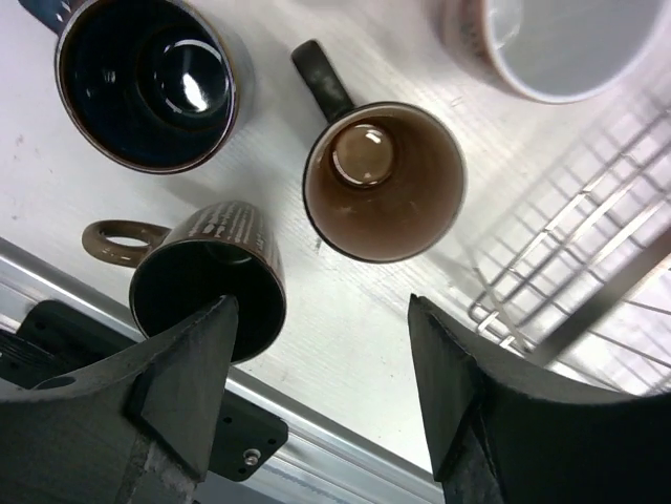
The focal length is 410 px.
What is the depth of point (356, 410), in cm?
32.7
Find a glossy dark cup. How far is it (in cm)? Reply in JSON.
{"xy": [154, 84], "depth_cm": 20.6}
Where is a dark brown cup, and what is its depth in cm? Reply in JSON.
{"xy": [385, 175], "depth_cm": 24.1}
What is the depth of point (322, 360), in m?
0.303
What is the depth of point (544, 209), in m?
0.265
